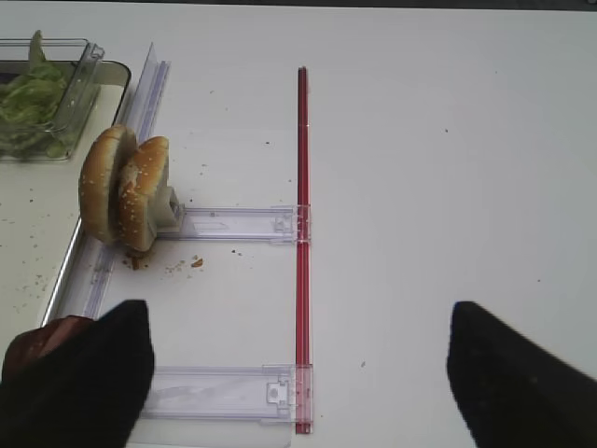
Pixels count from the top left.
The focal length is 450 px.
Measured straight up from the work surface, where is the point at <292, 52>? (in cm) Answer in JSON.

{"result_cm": 0.0}

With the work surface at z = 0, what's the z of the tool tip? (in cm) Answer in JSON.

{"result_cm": 22.0}

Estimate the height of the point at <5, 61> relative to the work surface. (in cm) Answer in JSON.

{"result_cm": 2.4}

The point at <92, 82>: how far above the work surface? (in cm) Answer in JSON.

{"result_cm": 1.9}

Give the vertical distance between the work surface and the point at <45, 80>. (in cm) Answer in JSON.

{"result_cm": 3.6}

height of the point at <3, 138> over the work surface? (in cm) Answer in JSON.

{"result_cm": 2.8}

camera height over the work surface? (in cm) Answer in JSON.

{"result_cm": 33.5}

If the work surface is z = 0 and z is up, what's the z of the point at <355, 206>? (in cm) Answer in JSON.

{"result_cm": 0.0}

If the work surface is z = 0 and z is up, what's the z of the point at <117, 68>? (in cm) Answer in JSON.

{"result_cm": 2.0}

